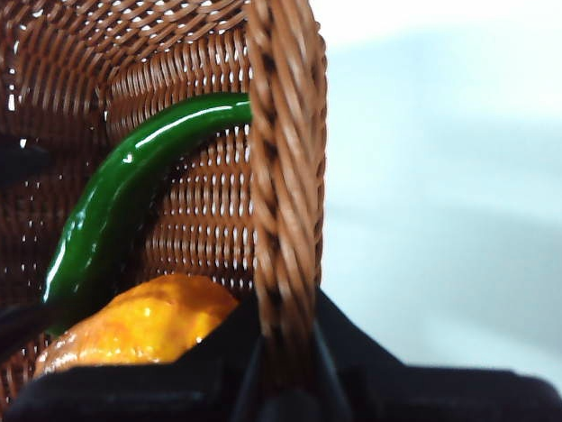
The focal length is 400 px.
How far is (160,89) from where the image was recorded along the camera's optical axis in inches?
8.27

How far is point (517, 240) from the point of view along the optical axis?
0.789 feet

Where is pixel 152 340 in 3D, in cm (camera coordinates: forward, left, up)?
(12.9, 4.0, -4.1)

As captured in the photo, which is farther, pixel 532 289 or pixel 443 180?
pixel 443 180

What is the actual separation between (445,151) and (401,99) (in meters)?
0.051

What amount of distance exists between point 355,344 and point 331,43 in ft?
0.965

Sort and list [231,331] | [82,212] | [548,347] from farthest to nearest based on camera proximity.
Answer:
[548,347] > [82,212] > [231,331]

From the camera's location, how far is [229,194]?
0.602 feet

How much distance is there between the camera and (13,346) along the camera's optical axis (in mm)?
161

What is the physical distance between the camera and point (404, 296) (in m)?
0.265

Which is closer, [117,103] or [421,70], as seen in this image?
[117,103]

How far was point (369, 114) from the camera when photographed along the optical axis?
11.90 inches

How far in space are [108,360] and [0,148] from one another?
133 mm

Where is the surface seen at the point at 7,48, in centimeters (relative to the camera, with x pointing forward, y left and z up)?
(20.6, 13.8, 8.2)

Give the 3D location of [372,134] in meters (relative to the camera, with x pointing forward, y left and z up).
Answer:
(0.298, -0.067, 0.056)

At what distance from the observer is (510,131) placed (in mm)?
254

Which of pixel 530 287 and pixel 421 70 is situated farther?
pixel 421 70

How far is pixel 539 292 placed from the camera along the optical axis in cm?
23.0

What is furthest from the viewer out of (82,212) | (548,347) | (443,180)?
(443,180)

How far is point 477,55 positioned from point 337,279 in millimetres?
180

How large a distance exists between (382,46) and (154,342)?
27.1cm

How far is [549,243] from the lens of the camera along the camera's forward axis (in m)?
0.232

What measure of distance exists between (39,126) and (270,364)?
0.640 ft
